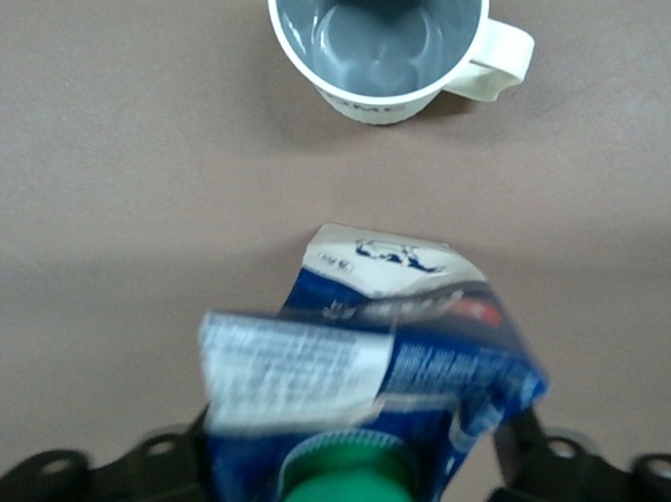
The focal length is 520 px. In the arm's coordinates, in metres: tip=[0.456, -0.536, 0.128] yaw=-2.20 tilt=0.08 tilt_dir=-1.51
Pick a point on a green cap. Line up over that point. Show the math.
Green cap: at (348, 486)
Where the gripper would land: (375, 415)
Gap right in the image ≈ -0.006 m
Gap up in the image ≈ 0.009 m, ignoring height (the point only appears below the landing spot because of the viewpoint)
Image right, in the arm's axes = (cos(yaw), sin(yaw)) = (cos(-2.20), sin(-2.20)) = (-0.589, -0.808)
Image up, in the arm's axes = (-sin(yaw), cos(yaw)) = (0.808, -0.589)
Move = gap right × image right + gap up × image up = -0.006 × (-0.589, -0.808) + 0.009 × (0.808, -0.589) = (0.011, 0.000) m
Target = tip + move = (0.456, -0.536) + (0.011, 0.000) = (0.467, -0.536) m
Length of the move = √(0.011² + 0.000²) = 0.011 m
Lined up before moving (within 0.02 m)? 0.011 < 0.02, so yes
